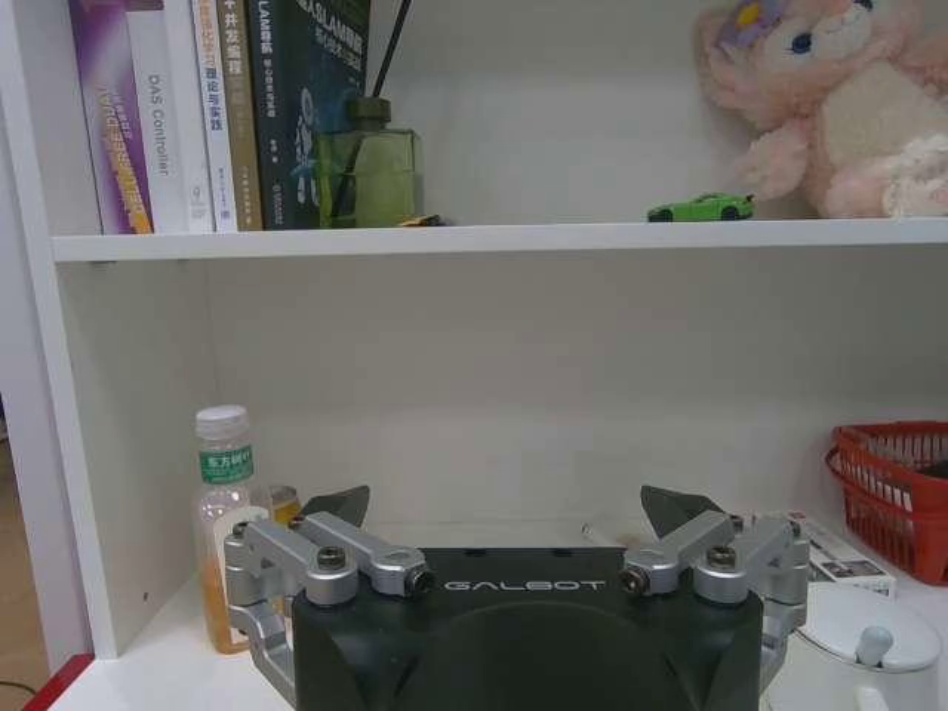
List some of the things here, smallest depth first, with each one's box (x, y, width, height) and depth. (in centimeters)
1. book: [126, 0, 61, 233]; 44.1 cm
2. book: [164, 0, 51, 233]; 44.1 cm
3. book: [70, 0, 83, 234]; 44.3 cm
4. book: [218, 0, 46, 231]; 45.4 cm
5. book: [193, 0, 45, 233]; 45.7 cm
6. green toy car: [647, 193, 107, 29]; 46.2 cm
7. small glass jar: [196, 406, 75, 249]; 47.3 cm
8. book: [247, 0, 123, 230]; 49.6 cm
9. green glass bottle: [317, 98, 107, 130]; 51.7 cm
10. pink plush toy: [699, 0, 249, 218]; 53.2 cm
11. red plastic basket: [827, 422, 121, 165]; 56.1 cm
12. white box: [769, 511, 127, 87]; 57.0 cm

